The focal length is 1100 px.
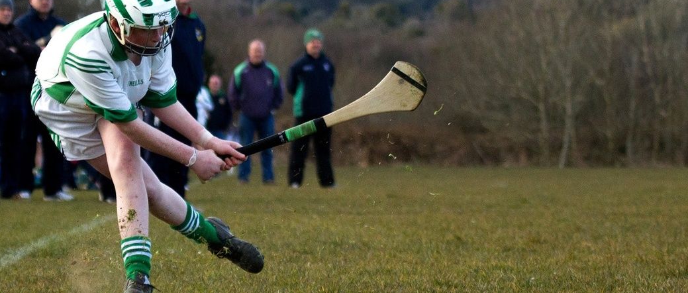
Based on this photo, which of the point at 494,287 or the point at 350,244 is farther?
the point at 350,244

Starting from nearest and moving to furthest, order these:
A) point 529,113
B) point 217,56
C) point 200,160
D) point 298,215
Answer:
point 200,160 → point 298,215 → point 529,113 → point 217,56

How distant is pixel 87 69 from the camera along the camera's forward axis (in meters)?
5.02

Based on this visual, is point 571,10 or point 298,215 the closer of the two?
point 298,215

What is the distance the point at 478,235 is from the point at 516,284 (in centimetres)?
263

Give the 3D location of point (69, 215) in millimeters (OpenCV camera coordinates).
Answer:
(-2470, 623, 10054)

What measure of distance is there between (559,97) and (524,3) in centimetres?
351

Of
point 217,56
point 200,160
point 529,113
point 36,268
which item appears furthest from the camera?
point 217,56

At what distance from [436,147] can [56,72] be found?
27320mm

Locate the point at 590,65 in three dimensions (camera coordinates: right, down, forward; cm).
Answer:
(741, -243, 3286)

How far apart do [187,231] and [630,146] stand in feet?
93.2

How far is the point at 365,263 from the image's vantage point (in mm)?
6523

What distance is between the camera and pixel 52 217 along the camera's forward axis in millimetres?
9768

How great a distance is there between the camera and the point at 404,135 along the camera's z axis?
2979cm

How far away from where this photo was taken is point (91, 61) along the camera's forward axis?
5.02 m

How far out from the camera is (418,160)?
105 feet

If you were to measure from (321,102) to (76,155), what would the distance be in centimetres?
999

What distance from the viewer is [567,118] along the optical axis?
106 ft

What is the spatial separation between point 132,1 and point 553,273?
2766mm

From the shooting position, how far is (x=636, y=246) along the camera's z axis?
24.4 feet

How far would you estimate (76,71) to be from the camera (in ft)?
16.6

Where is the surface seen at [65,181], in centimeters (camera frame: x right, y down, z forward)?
(-395, 49, 1579)

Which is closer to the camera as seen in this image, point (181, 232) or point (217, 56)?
point (181, 232)
